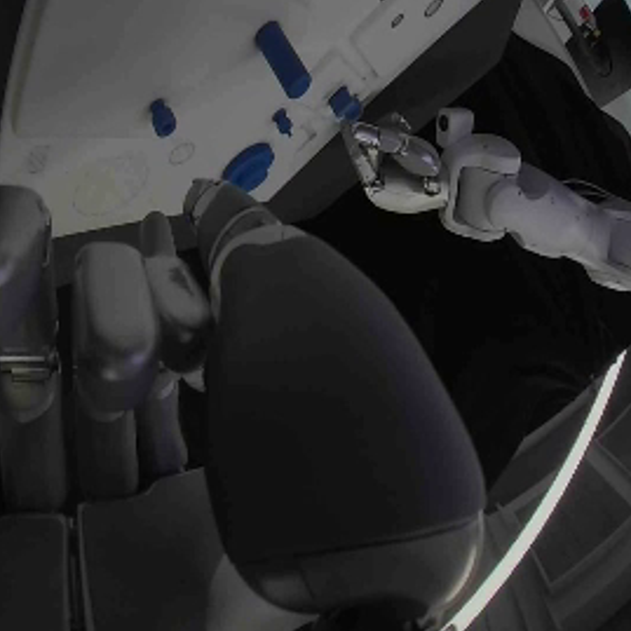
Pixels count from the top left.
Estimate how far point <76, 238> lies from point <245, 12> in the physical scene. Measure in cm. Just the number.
20.9

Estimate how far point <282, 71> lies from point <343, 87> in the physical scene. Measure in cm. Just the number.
16.2

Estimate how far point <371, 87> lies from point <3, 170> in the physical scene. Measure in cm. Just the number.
37.1

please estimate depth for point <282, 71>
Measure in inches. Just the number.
5.9

